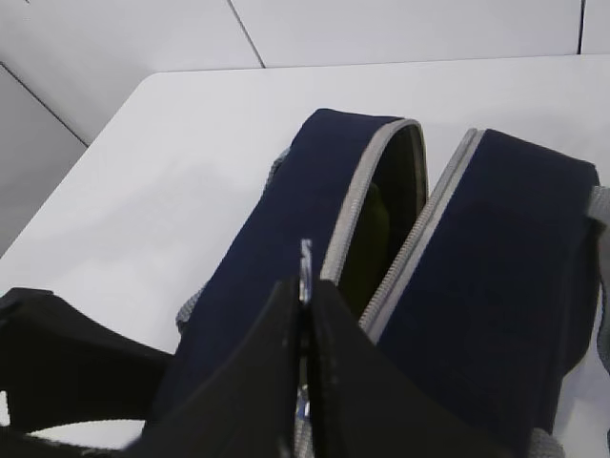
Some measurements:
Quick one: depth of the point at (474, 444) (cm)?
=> Around 5.7 centimetres
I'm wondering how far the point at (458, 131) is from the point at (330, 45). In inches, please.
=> Around 8.7 inches
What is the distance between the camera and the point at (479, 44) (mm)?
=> Around 527 millimetres
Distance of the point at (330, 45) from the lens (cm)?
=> Around 61.2 centimetres
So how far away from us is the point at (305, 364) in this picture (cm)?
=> Around 11.2 centimetres
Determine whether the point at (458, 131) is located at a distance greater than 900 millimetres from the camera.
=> No
